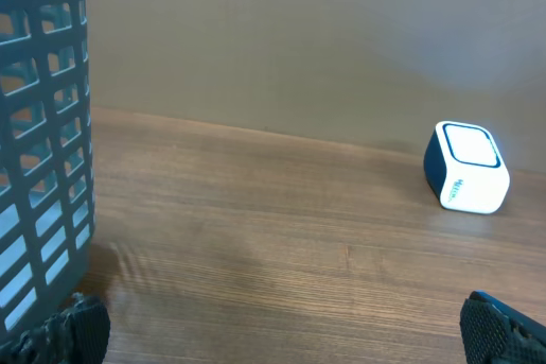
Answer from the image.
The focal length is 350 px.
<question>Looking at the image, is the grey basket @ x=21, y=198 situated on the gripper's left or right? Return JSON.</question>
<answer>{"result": "left"}</answer>
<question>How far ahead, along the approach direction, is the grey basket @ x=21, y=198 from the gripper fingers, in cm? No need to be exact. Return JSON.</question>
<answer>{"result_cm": 10}</answer>
